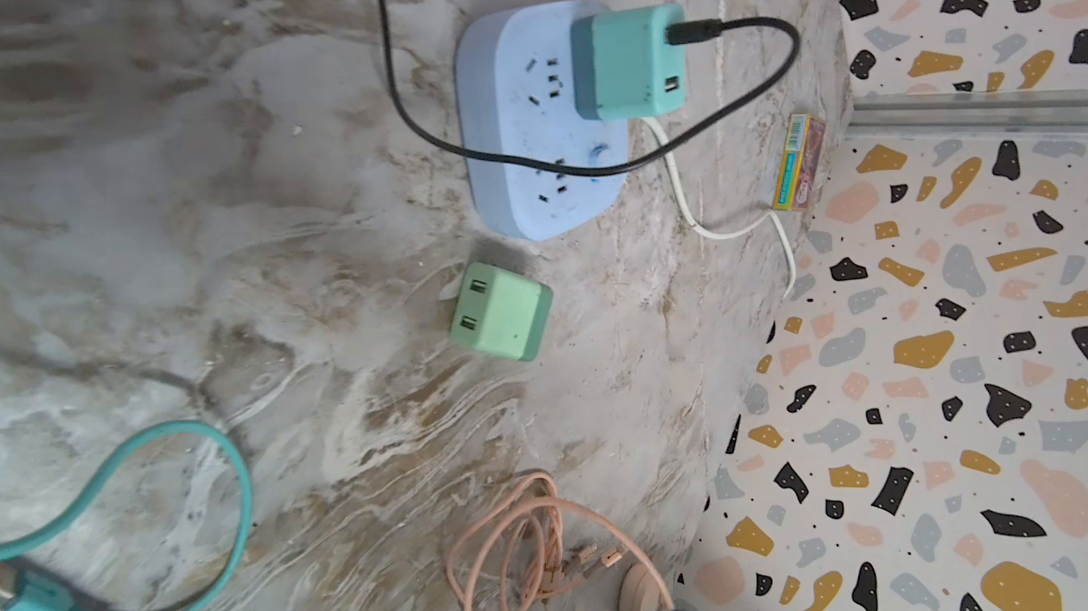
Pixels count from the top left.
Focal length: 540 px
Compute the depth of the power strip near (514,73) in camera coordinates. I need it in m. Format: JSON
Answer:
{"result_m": 0.230}
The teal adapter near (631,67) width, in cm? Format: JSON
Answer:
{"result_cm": 5.0}
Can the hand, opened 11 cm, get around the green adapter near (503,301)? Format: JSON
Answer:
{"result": true}
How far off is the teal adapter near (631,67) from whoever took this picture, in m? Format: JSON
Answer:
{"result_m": 0.232}
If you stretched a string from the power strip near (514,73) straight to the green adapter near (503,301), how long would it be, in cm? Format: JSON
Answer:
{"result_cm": 9.7}
